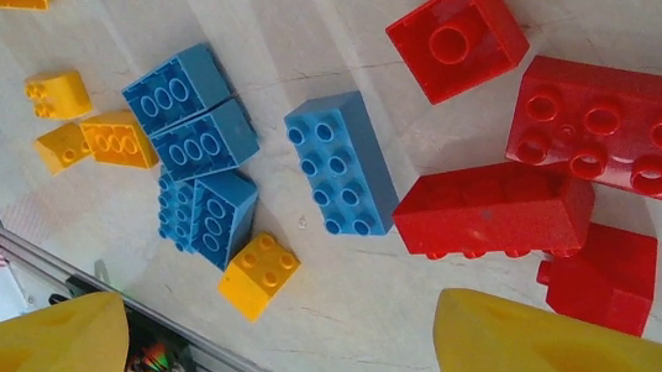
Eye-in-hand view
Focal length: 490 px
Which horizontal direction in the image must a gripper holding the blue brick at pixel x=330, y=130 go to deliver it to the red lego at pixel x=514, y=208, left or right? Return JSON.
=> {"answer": "right"}
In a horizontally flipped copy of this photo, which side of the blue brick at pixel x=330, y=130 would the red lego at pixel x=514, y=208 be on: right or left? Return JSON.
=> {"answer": "left"}
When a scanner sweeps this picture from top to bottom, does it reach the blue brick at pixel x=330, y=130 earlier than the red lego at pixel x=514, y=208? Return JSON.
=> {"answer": "yes"}
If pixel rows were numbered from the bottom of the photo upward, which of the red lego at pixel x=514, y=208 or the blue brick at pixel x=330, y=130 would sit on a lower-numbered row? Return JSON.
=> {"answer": "the red lego"}
